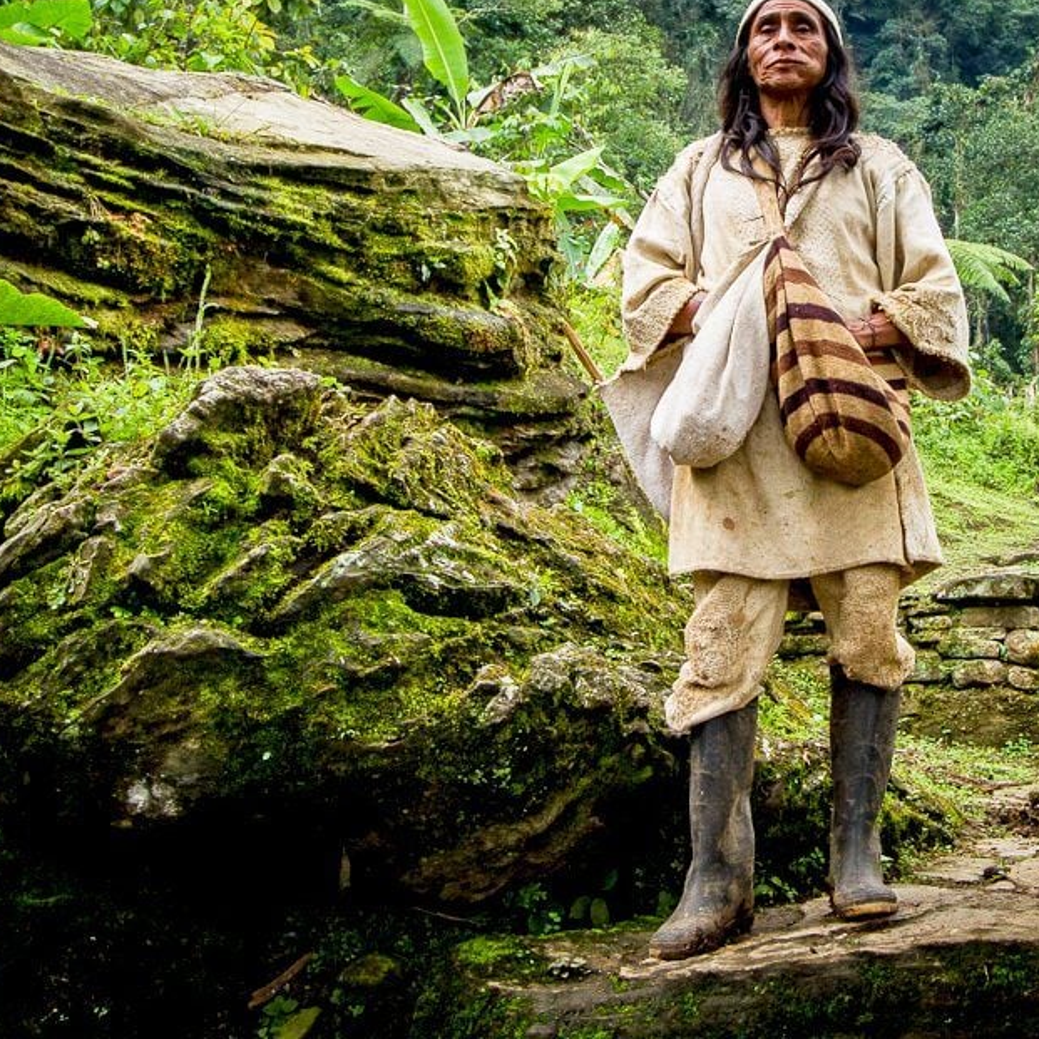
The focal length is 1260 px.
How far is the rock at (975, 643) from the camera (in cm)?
633.6
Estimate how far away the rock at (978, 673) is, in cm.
625.0
